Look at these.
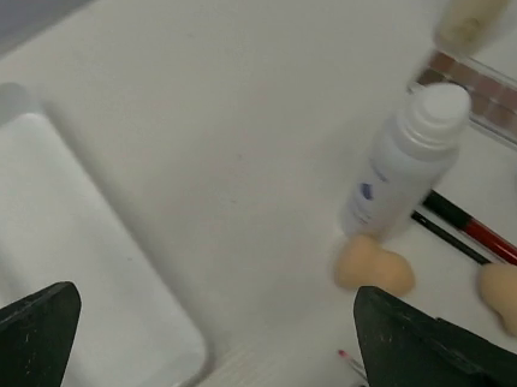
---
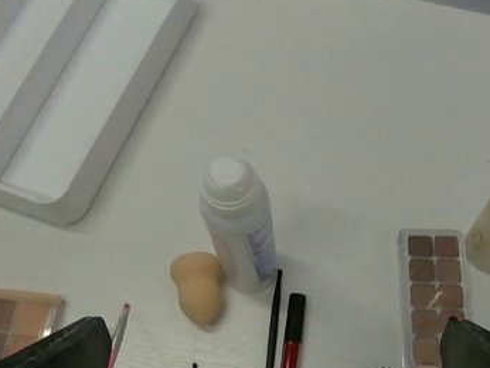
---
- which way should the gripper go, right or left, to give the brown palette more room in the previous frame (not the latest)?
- Left.
